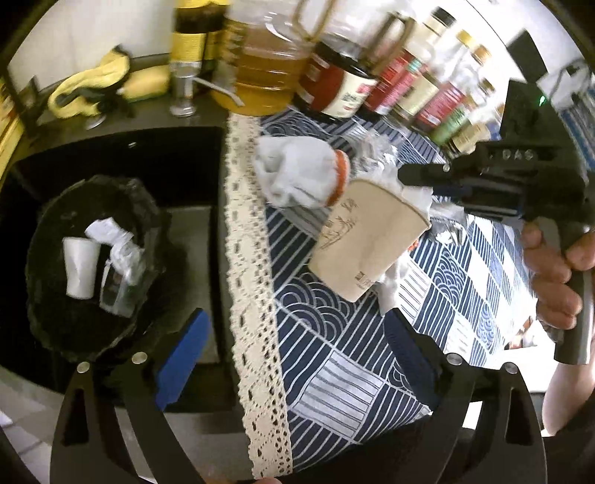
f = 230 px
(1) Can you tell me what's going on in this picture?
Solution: Hand-held grippers are being used over a counter with a blue and white patterned cloth, a brown cup and a row of bottles, next to a dark sink holding a black-lined bin.
(2) farther from camera: the dark sink located at [111, 157] or the paper cup located at [366, 238]?
Solution: dark sink
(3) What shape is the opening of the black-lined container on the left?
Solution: It is roughly round.
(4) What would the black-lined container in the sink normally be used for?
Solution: Collecting rubbish
(5) distance camera the point at [396, 367]
[millimetres] Leave out the unit.
Solution: 216
